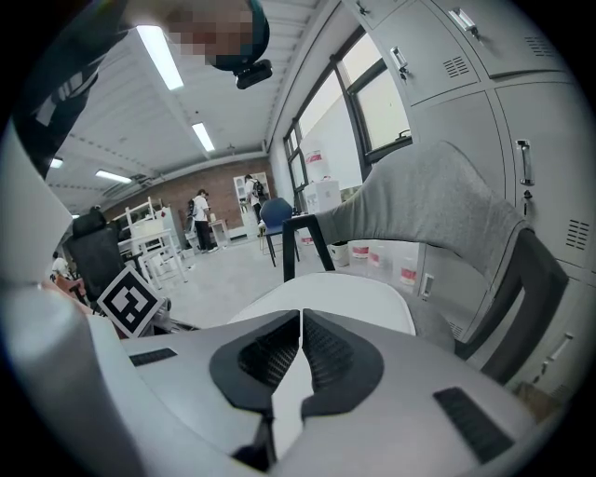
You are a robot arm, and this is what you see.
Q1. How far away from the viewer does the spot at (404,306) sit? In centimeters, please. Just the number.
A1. 22.9

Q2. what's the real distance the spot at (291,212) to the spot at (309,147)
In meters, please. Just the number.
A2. 0.943

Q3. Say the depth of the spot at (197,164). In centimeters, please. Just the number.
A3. 365.8

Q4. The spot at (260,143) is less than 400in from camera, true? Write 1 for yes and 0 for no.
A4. 1

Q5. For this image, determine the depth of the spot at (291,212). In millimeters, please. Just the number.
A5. 2054

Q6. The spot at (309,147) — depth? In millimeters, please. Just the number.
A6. 1383

